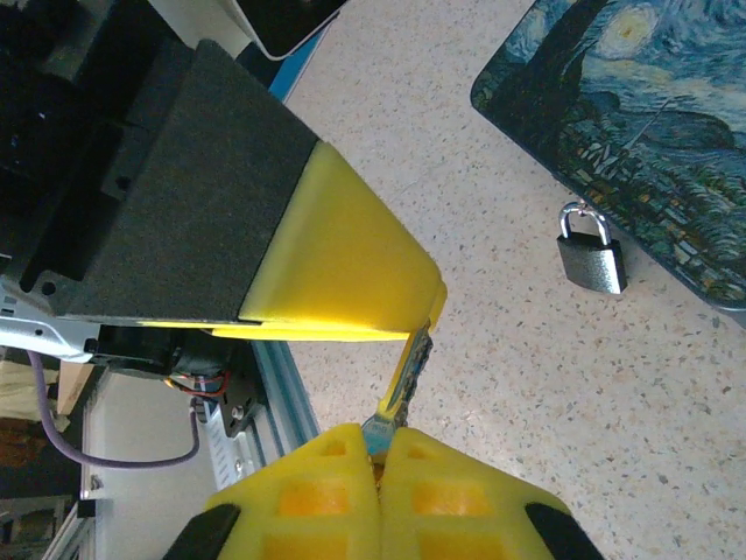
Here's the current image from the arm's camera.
Prompt: would the padlock at x=592, y=263 be more than 1 centimetre across
Response: yes

Prompt: For this image, determine the depth of the key at x=402, y=376.
Response: ~9.5 centimetres

